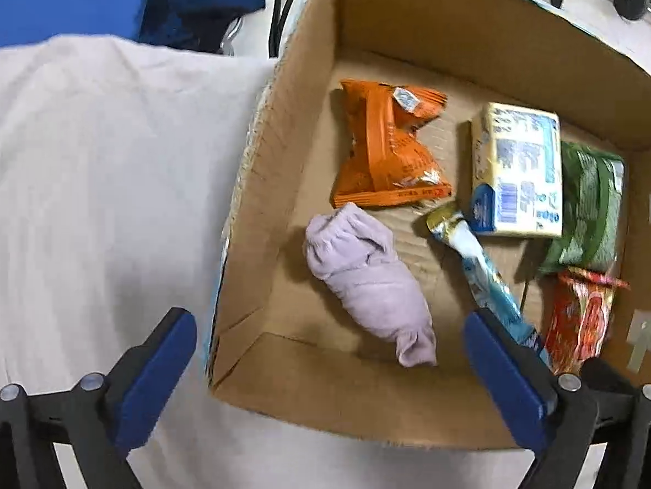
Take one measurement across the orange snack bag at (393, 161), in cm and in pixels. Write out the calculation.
Physical size ≈ 7.8 cm
Edge pixels: (390, 207), (400, 86)
Size in the image = √((400 − 390)² + (207 − 86)²) = 121 px
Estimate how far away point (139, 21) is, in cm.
51.8
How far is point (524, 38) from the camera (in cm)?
17.3
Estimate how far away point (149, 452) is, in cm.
21.1
